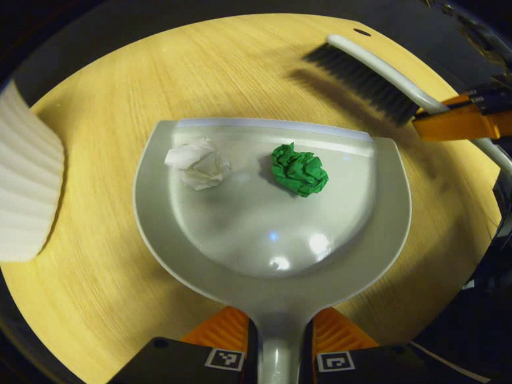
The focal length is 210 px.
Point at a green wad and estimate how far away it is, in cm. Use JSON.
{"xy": [299, 169], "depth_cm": 14.9}
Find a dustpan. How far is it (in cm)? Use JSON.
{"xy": [273, 235], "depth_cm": 15.8}
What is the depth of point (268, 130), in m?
0.155
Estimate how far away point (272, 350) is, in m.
0.090
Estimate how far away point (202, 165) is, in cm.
14.6
